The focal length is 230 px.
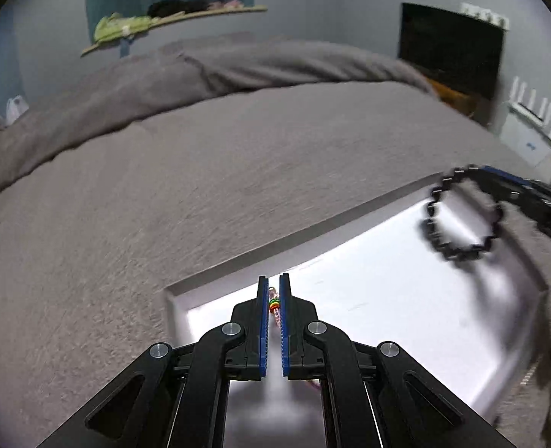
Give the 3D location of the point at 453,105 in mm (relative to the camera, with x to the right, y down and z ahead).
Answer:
(908, -603, 821)

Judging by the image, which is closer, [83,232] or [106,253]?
[106,253]

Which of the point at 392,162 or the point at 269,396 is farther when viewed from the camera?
the point at 392,162

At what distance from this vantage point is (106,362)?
0.131 meters

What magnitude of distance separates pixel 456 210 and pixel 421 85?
0.695 metres

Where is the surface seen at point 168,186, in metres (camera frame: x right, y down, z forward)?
(-0.134, -0.047, 0.271)

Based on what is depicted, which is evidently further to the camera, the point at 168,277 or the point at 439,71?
the point at 439,71

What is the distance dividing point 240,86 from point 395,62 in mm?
543

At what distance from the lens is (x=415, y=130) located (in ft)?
1.170

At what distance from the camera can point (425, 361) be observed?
0.407ft

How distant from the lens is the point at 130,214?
0.244m

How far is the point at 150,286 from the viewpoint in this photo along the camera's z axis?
0.183m

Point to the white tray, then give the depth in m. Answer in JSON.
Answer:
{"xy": [214, 278], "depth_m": 0.157}

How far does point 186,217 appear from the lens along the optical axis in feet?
0.772

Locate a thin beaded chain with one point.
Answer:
(274, 304)

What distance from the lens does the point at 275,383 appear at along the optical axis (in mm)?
128

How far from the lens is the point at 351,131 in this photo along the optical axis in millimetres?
346

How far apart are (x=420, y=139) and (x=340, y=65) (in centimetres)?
36.4

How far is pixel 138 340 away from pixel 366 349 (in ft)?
0.565
